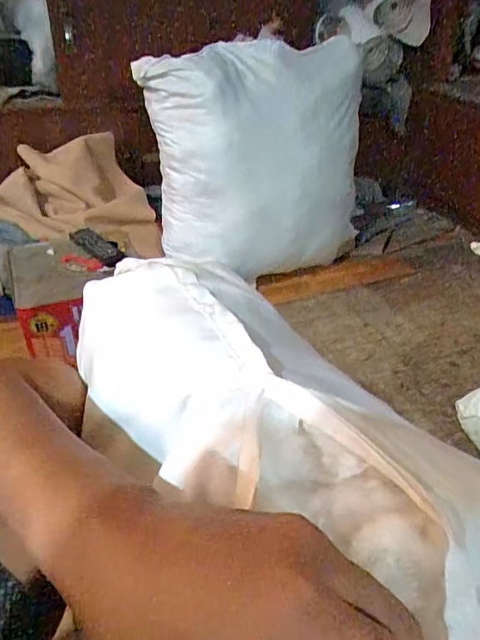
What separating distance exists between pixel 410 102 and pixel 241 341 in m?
1.236

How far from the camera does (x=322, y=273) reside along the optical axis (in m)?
1.312

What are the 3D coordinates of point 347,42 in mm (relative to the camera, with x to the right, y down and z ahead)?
(251, -645, 1142)

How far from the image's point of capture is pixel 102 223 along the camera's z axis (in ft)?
3.944

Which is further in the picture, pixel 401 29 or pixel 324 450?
pixel 401 29

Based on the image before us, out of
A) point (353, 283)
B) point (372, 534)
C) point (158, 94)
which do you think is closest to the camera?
point (372, 534)

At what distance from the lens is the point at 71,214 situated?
1170 mm

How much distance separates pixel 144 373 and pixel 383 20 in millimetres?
1261

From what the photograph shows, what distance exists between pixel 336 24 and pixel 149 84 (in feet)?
1.458

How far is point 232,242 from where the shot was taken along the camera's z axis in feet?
4.044

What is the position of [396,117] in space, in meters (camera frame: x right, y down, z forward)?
(0.431, -0.556, 1.348)

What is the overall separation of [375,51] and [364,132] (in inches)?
8.08

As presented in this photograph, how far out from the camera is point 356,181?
1.429 meters

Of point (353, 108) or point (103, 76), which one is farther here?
point (353, 108)

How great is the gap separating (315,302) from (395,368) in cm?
26.0

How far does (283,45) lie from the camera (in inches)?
40.95

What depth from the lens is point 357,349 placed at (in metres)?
1.113

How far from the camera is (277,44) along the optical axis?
1.024 meters

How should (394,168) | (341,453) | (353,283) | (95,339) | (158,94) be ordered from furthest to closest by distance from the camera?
(394,168) → (353,283) → (158,94) → (95,339) → (341,453)

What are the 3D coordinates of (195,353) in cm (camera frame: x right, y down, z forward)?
(-3.0, 2.3, 33.4)

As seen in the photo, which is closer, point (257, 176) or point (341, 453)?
point (341, 453)

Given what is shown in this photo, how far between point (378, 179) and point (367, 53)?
0.349 meters

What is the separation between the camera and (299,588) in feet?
0.572
